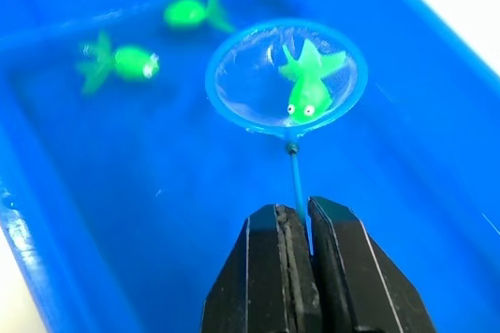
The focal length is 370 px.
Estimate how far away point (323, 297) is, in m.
0.067
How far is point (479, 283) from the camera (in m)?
0.180
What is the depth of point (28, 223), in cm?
11.1
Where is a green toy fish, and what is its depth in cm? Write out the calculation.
Position in the image: (132, 63)
Endpoints: (76, 68), (143, 50)
Size in the image = sqrt((143 - 76)^2 + (68 - 50)^2) = 69 px
Actual size: about 3.8 cm
Distance = focal length * actual size / size in the image = 370 * 3.8 / 69 = 20.4 cm
